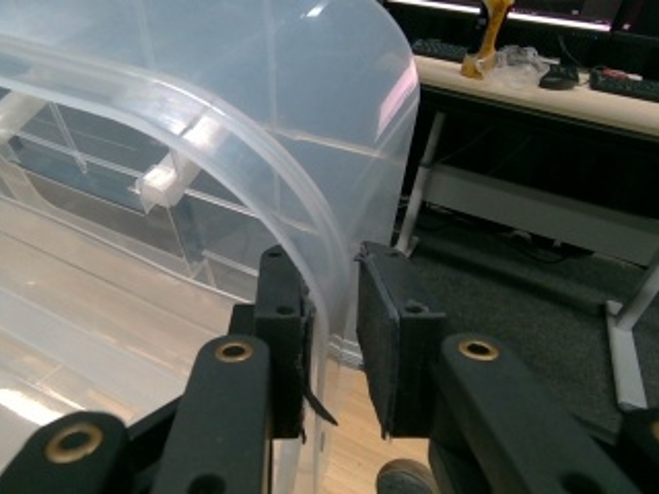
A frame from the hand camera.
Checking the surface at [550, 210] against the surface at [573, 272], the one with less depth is the surface at [550, 210].
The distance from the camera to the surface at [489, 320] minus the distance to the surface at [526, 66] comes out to 1.6 ft.
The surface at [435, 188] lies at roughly 5.1 ft from the camera.
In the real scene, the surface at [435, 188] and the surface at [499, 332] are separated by 1.7 ft, point to point.
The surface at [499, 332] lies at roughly 4.8 ft from the camera.
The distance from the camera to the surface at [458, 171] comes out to 5.0 ft.
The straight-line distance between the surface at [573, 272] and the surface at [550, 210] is 1.5 ft.
